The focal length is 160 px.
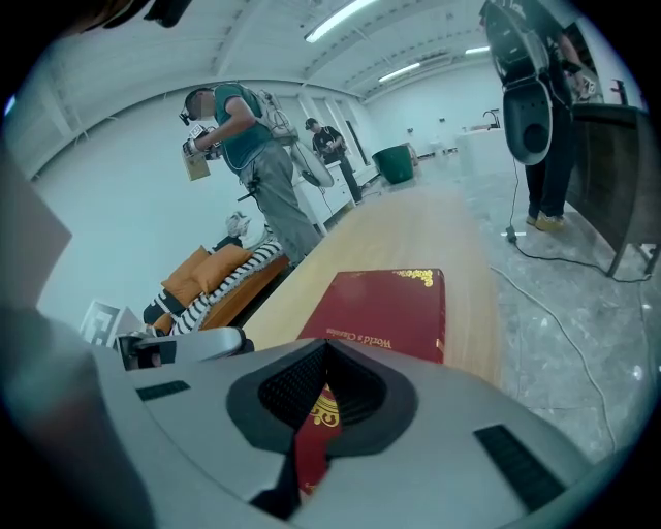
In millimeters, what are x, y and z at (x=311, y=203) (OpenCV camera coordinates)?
(-228, -751, 1891)

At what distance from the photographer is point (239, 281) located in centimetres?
109.7

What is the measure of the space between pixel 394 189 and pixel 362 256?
8.691ft

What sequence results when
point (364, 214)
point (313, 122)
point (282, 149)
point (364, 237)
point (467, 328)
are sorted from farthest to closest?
point (313, 122)
point (282, 149)
point (364, 214)
point (364, 237)
point (467, 328)

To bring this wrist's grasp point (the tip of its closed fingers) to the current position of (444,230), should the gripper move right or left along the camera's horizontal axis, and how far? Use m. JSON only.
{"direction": "right", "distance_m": 0.290}

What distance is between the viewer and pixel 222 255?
1199 millimetres

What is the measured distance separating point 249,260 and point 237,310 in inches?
16.30

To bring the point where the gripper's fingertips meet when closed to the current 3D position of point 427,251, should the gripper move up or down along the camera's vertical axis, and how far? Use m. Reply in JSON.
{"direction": "up", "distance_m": 0.078}

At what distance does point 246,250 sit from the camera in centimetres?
127.7

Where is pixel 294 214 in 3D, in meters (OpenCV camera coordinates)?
(-0.225, -0.314, 0.980)

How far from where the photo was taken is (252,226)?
150.5 centimetres

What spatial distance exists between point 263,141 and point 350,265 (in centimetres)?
90.2

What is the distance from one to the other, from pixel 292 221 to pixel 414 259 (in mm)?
843

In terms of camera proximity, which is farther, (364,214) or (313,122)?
(313,122)

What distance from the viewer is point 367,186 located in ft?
11.853

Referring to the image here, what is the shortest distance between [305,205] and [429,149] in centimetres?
481.8

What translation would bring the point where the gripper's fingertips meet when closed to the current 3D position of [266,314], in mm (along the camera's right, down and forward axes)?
(-156, 82, 275)

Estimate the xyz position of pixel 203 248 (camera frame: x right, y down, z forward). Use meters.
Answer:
(-1.238, -0.142, 1.304)

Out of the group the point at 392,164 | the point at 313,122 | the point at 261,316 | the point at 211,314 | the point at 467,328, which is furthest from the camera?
the point at 392,164

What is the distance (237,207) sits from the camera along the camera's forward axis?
5.438ft

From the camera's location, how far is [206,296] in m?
1.011

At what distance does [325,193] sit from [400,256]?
198.7cm

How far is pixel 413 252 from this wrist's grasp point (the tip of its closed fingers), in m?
0.305

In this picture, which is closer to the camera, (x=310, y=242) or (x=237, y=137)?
(x=237, y=137)

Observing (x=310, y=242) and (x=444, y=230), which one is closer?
(x=444, y=230)

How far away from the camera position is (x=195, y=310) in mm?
946

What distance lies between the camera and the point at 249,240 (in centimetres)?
148.2
